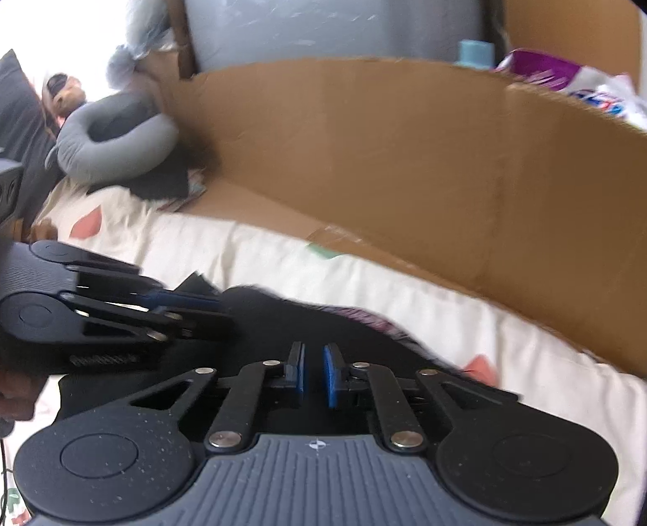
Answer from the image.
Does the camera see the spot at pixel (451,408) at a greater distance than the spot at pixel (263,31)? no
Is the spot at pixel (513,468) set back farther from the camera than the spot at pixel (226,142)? no
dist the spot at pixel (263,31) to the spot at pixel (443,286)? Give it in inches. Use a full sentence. The direct distance between the spot at pixel (263,31) and the spot at pixel (443,286) works out to 16.3 in.
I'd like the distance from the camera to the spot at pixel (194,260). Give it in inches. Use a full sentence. The spot at pixel (194,260) is at a depth of 14.5 in.
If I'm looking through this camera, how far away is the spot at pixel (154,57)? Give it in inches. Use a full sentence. Looking through the camera, the spot at pixel (154,57) is about 17.7 in away.
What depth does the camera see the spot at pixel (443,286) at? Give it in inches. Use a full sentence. The z-distance from the camera to the spot at pixel (443,286) is 12.5 in.
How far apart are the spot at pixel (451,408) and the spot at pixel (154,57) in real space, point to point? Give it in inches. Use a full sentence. The vector from the spot at pixel (451,408) to the spot at pixel (154,57) has a length of 27.5 in.
